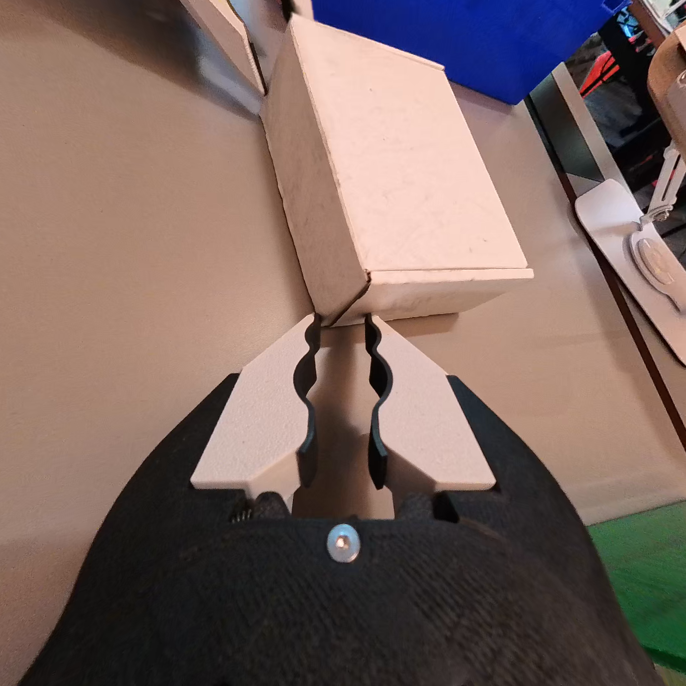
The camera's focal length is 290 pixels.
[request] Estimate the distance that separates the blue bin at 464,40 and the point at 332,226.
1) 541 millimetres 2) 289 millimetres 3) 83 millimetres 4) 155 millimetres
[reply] 2
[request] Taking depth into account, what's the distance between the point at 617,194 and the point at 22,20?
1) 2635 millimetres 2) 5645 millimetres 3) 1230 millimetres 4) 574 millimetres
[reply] 4
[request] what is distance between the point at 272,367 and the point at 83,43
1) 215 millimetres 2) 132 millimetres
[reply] 1
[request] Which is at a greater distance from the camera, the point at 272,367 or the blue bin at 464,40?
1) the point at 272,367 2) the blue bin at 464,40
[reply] 2
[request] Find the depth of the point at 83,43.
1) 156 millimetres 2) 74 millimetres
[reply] 1
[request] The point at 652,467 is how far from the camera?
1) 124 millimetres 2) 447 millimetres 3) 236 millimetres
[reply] 3
